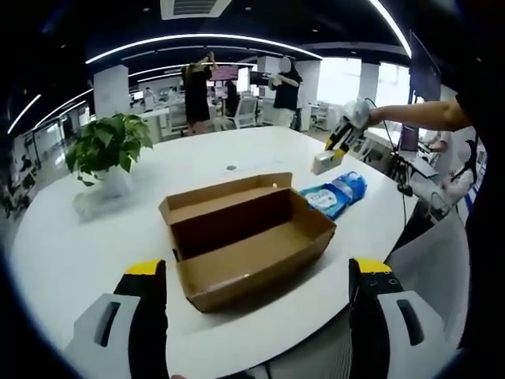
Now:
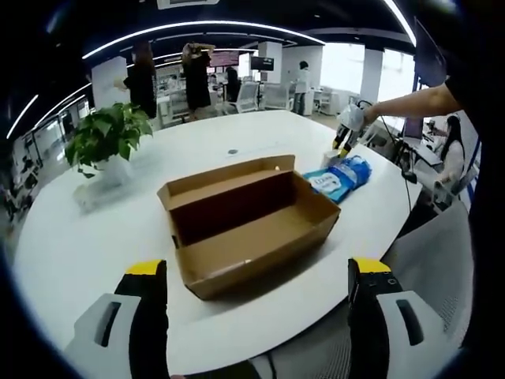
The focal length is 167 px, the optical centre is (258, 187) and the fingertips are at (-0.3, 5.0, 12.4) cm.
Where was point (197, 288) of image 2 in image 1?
[197, 301]
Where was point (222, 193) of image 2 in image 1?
[222, 209]
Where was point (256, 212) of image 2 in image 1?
[254, 228]
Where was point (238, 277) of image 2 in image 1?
[236, 292]
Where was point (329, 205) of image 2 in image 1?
[325, 221]
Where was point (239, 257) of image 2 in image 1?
[238, 271]
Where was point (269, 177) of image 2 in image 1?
[267, 194]
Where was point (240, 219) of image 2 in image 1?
[239, 235]
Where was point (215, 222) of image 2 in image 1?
[215, 237]
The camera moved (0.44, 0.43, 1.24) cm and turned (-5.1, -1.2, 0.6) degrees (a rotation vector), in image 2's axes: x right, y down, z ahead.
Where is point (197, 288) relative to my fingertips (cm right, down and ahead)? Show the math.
Match in image 1: (197, 301)
Lens distortion: too large to triangulate
Estimated depth ≈ 19.0 cm
Right of the camera ≈ -8.5 cm
Down from the camera ≈ 14.0 cm
Offset = (right, down, depth) - fingertips = (-8.5, 14.0, 19.0) - (-0.3, 5.0, 12.4) = (-8.2, 9.0, 6.6) cm
Would closing now pinch that exact spot? no
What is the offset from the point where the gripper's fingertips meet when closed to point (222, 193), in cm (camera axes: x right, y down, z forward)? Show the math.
Match in image 1: (222, 209)
Lens distortion: small
Corrected for the turn = (222, 209) rotated by (5.1, 1.2, -0.6) degrees = (226, 194)
Disparity in x = 226 - 222 = 4 px, too small to triangulate
Estimated depth ≈ 31.9 cm
Right of the camera = (x - centre x) × depth / focal length = (222 - 258) × 31.9 / 167 = -6.9 cm
Down from the camera = (y - centre y) × depth / focal length = (193 - 187) × 31.9 / 167 = 1.1 cm
Offset = (right, down, depth) - fingertips = (-6.9, 1.1, 31.9) - (-0.3, 5.0, 12.4) = (-6.6, -3.9, 19.5) cm
Would closing now pinch that exact spot? no
